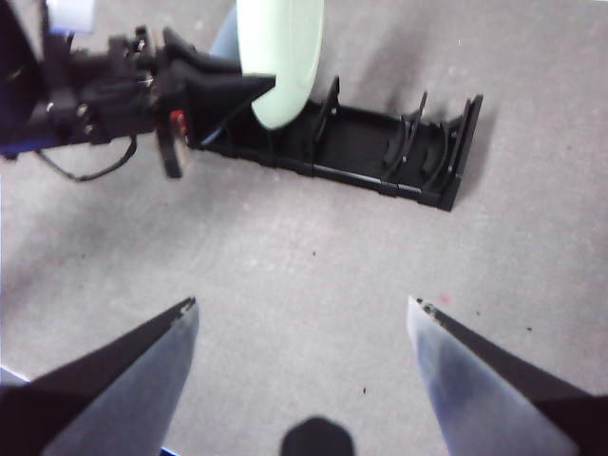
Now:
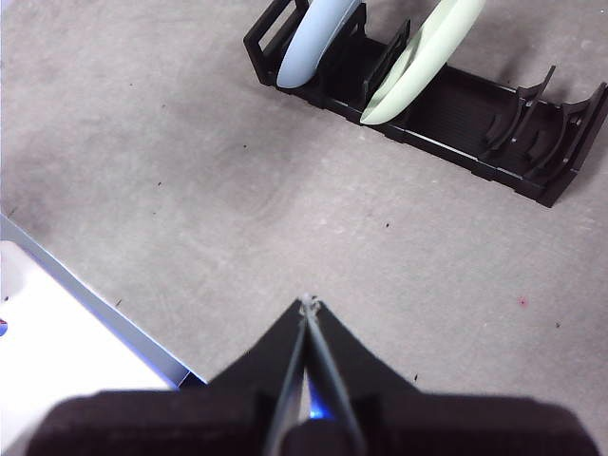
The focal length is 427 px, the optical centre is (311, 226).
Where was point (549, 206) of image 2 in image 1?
[449, 210]
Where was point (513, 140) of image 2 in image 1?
[404, 158]
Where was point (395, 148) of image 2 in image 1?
[308, 183]
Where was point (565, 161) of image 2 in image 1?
[450, 169]
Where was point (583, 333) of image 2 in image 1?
[501, 316]
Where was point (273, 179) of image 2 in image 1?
[198, 231]
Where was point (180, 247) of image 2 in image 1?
[114, 315]
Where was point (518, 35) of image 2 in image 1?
[395, 71]
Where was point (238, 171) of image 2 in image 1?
[163, 229]
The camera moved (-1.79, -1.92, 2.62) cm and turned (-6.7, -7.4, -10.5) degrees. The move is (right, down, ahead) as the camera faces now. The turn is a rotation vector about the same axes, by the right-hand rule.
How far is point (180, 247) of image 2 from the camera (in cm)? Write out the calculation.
Same point in image 1: (114, 315)
Lens distortion: small
With the camera's turn undone = (114, 315) rotated by (6.7, 7.4, 10.5) degrees = (172, 231)
Disparity in y = 231 − 247 = -16 px
Pixels from centre = 231 − 226 = 5 px
Depth = (focal length × move down − pixels from centre × move ahead) / disparity = (427 × (-1.92) − 5 × 2.62) / (-16) = (-819.84 − 13.1) / (-16) = -832.94 / (-16) = 52.1 cm
